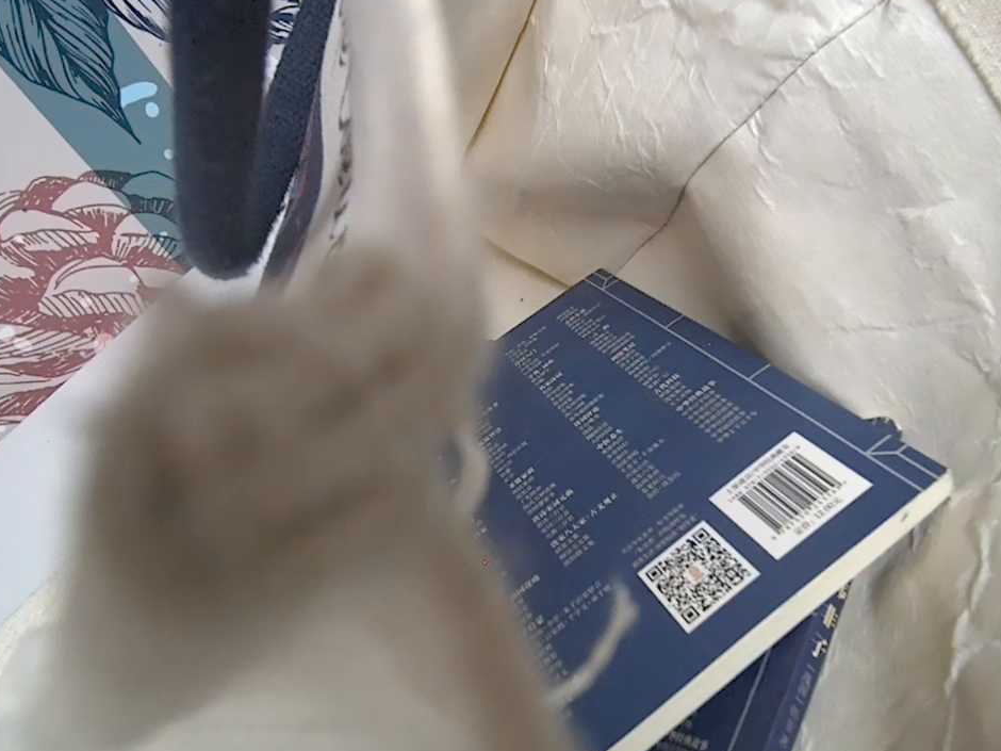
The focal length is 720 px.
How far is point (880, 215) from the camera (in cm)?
20.0
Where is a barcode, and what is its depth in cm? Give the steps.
Pixel: (799, 486)
Edge pixels: (744, 529), (833, 458)
Size in the image = √((833 − 744)² + (529 − 458)²) = 114 px
Real size ≈ 3.0 cm
Distance from the camera = focal length × real size ÷ size in the image = 720 × 3.0 ÷ 114 = 18.9 cm
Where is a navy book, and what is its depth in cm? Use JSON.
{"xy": [692, 486], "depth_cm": 20.7}
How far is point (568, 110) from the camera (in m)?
0.265
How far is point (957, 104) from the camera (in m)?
0.179
